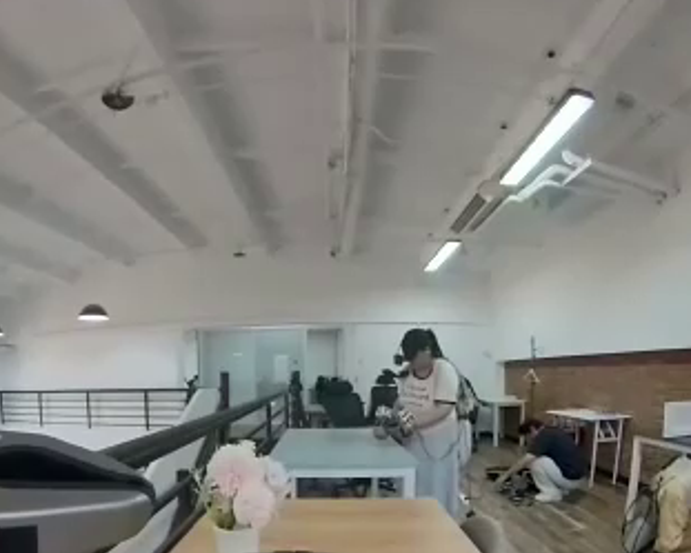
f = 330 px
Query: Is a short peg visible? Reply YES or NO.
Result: NO
Query: In terms of distance to the camera, which is greater: the spot at pixel 272,74 or the table @ 352,529? Tell me briefly. Answer 'n/a' if you can't see it.
Result: The spot at pixel 272,74, it's more distant.
